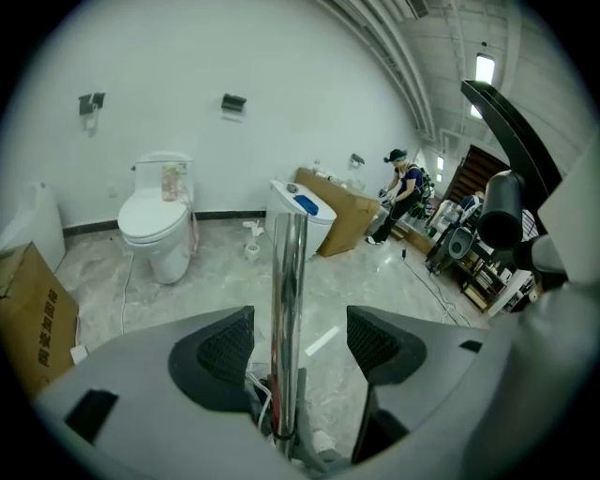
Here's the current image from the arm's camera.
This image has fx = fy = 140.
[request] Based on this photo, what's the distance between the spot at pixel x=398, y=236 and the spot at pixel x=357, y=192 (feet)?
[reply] 7
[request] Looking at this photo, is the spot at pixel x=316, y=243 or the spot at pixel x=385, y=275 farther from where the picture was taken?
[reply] spot at pixel x=385, y=275
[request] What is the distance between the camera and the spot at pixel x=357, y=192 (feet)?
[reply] 4
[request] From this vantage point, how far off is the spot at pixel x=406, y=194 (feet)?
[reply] 5
